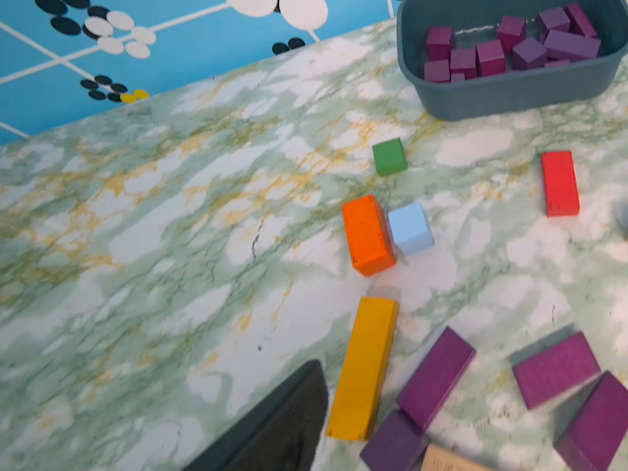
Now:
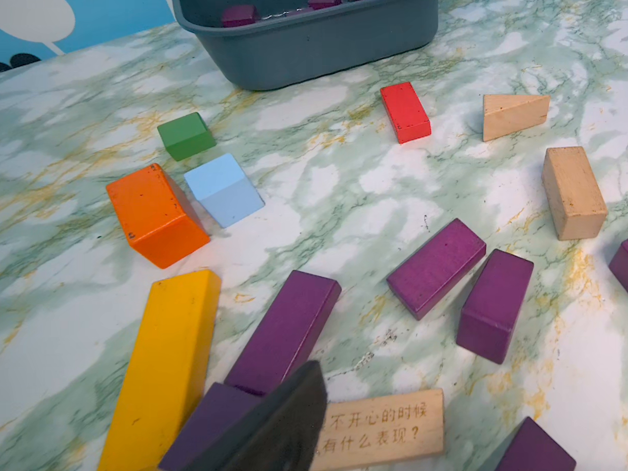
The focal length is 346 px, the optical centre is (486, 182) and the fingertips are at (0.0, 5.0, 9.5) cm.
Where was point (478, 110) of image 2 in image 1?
out of view
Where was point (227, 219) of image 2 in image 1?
[408, 251]
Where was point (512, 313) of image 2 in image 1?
[607, 458]
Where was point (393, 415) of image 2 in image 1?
out of view
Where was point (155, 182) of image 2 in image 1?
[370, 215]
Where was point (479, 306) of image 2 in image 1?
[580, 437]
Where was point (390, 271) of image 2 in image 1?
[515, 351]
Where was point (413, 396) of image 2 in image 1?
out of view
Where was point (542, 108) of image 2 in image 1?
out of view
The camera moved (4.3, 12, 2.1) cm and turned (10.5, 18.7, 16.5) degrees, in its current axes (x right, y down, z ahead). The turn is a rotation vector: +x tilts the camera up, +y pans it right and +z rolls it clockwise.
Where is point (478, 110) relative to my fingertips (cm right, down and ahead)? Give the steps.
Match in image 1: out of view, so can't triangulate
Depth by eye ≈ 33.3 cm
Right of the camera ≈ -0.7 cm
Down from the camera ≈ -6.5 cm
Offset = (right, down, depth) − fingertips = (-0.7, -6.5, 33.3) − (0.0, 5.0, 9.5) = (-0.7, -11.5, 23.8) cm
Would closing now pinch that exact spot? no
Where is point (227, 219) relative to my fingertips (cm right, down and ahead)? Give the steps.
Match in image 1: (408, 251)
Lens distortion: small
Corrected for the turn = (408, 251) rotated by (-10.5, -18.7, -16.5) degrees = (306, 377)
Parallax in y = 377 − 219 = 158 px
Pixels from centre = 377 − 182 = 195 px
Depth = (focal length × move down − pixels from centre × move ahead) ÷ parallax = (346 × 12 − 195 × 2.1) ÷ 158 = (4152 − 409.5) ÷ 158 = 3742.5 ÷ 158 = 23.7 cm
Right of the camera ≈ -17.9 cm
Down from the camera ≈ 2.4 cm
Offset = (right, down, depth) − fingertips = (-17.9, 2.4, 23.7) − (0.0, 5.0, 9.5) = (-17.9, -2.6, 14.2) cm
Would closing now pinch that exact spot? no
